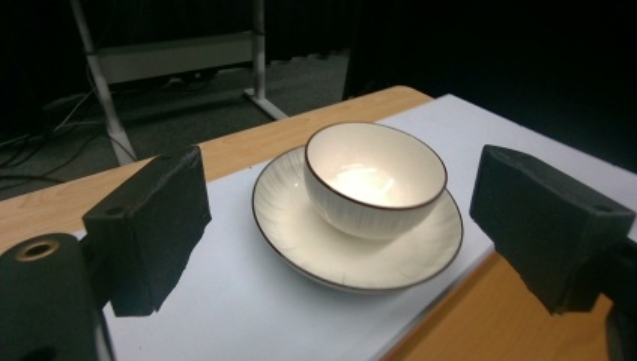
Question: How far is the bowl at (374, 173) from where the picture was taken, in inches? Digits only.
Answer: 12.4

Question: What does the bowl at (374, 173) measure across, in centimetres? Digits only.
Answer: 10.7

